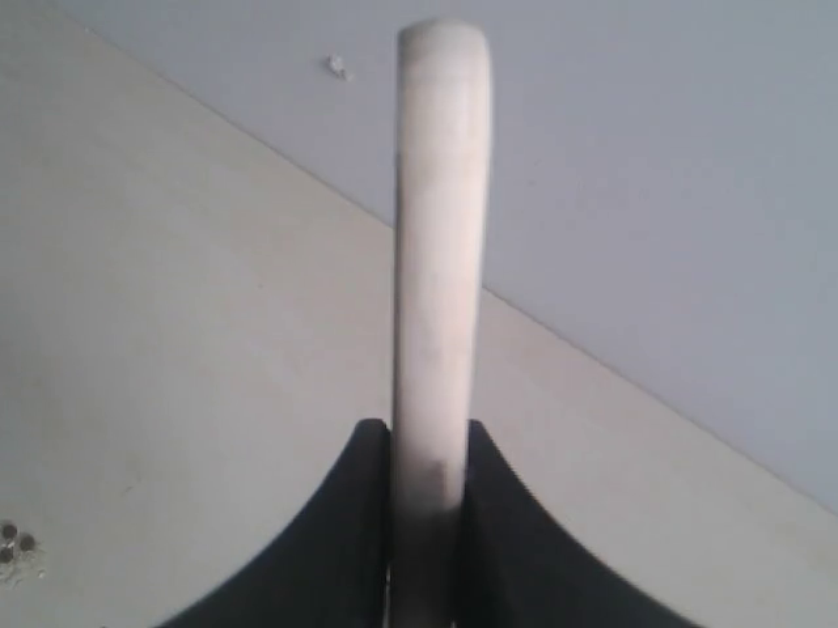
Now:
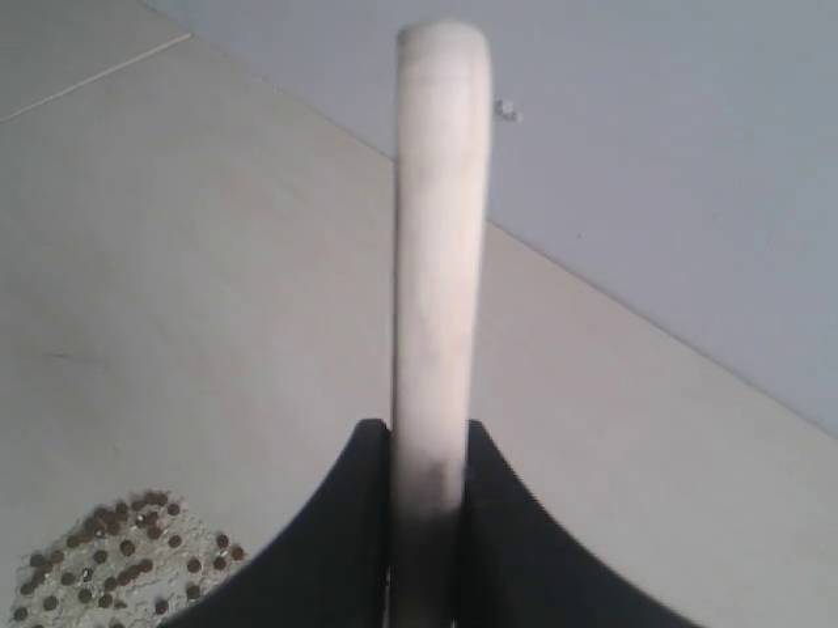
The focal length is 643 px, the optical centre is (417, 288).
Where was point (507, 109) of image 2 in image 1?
[336, 66]
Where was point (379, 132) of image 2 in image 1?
[207, 84]
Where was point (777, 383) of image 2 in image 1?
[593, 342]
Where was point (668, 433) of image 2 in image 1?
[496, 393]
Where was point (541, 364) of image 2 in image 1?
[377, 330]
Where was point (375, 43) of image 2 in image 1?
out of view
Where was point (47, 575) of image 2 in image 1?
out of view
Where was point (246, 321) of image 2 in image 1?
[47, 290]
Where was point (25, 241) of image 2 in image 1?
out of view
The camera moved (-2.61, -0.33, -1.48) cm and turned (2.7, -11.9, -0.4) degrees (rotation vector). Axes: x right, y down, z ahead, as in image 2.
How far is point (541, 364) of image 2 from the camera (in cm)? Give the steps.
Match in image 1: (377, 330)
Lens distortion: small
Without the rotation = (377, 330) rotated by (-2.7, 11.9, 0.4) degrees = (511, 361)
Shift in x = 511 - 541 = -30 px
Pixels from centre = 511 - 417 = 94 px
Depth = (focal length · move right - pixels from centre · move ahead) / shift = (643 · (-2.61) - 94 · (-1.48)) / (-30) = (-1678.23 - (-139.12)) / (-30) = -1539.11 / (-30) = 51.3 cm
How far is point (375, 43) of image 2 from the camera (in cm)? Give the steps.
Match in image 1: out of view, so can't triangulate
Estimated depth ≈ 57.9 cm
